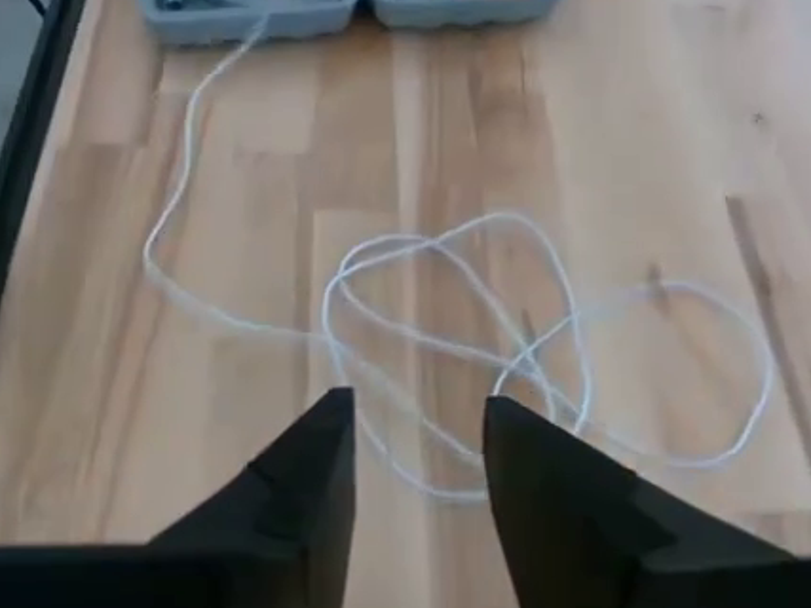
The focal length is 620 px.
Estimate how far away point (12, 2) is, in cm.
136.7
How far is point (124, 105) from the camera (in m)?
0.329
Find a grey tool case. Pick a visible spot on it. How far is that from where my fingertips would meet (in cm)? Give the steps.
Where the fingertips would meet: at (425, 417), depth ≈ 10.9 cm
Grey tool case: at (213, 21), depth ≈ 33.2 cm
Ahead = object depth - fingertip depth = 33.2 - 10.9 = 22.3 cm
Right of the fingertips ≈ -9.3 cm
Down from the fingertips ≈ -17.6 cm
Distance = sqrt(ahead^2 + right^2 + down^2) = sqrt(22.3^2 + (-9.3)^2 + (-17.6)^2) = 29.9 cm
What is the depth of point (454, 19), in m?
0.360
